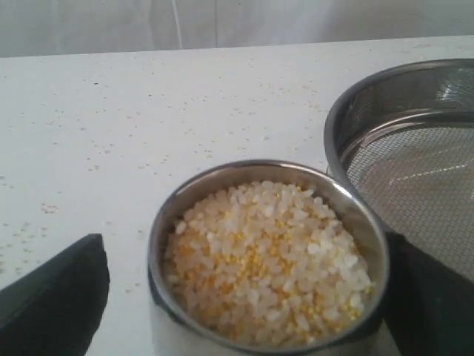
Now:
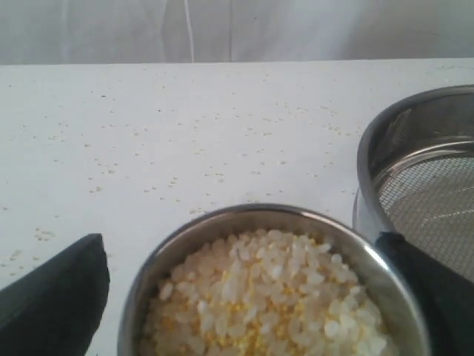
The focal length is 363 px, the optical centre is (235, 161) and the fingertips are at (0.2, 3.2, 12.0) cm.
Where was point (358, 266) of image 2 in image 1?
[336, 205]
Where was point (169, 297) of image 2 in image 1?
[183, 231]
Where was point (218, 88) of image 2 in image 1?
[206, 72]
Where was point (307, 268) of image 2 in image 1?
[294, 208]
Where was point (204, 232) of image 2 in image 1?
[209, 184]
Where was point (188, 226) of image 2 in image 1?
[194, 179]
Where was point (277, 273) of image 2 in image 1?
[269, 212]
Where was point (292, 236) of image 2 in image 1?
[282, 185]
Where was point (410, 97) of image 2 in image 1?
[372, 76]
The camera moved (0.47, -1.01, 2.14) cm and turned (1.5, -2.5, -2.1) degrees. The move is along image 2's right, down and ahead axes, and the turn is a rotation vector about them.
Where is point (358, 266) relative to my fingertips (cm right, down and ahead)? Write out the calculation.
Same point in image 1: (336, 205)
Lens distortion: small
With the camera's turn undone = (336, 205) rotated by (-1.5, 2.5, 2.1) degrees = (352, 219)
Disparity in y = 219 - 266 = -47 px
Pixels from centre = 219 - 161 = 58 px
Depth = (focal length · move down - pixels from centre · move ahead) / disparity = (363 · (-1.01) - 58 · 2.14) / (-47) = (-366.63 - 124.12) / (-47) = -490.75 / (-47) = 10.4 cm
Right of the camera = (x - centre x) · depth / focal length = (358 - 235) · 10.4 / 363 = 3.5 cm
Down from the camera = (y - centre y) · depth / focal length = (266 - 161) · 10.4 / 363 = 3.0 cm
From the fingertips = (right, down, depth) - fingertips = (3.5, 3.0, 10.4) - (0.2, 3.2, 12.0) = (3.3, -0.2, -1.6) cm
Between the fingers? maybe
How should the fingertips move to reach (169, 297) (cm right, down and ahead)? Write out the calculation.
Same point in image 1: (183, 231)
Lens distortion: small
With the camera's turn undone = (183, 231) rotated by (-1.5, 2.5, 2.1) degrees = (196, 239)
Disparity in y = 239 - 297 = -58 px
Pixels from centre = 239 - 161 = 78 px
Depth = (focal length · move down - pixels from centre · move ahead) / disparity = (363 · (-1.01) - 78 · 2.14) / (-58) = (-366.63 - 166.92) / (-58) = -533.55 / (-58) = 9.2 cm
Right of the camera = (x - centre x) · depth / focal length = (169 - 235) · 9.2 / 363 = -1.7 cm
Down from the camera = (y - centre y) · depth / focal length = (297 - 161) · 9.2 / 363 = 3.4 cm
From the fingertips = (right, down, depth) - fingertips = (-1.7, 3.4, 9.2) - (0.2, 3.2, 12.0) = (-1.9, 0.2, -2.8) cm
Between the fingers? maybe
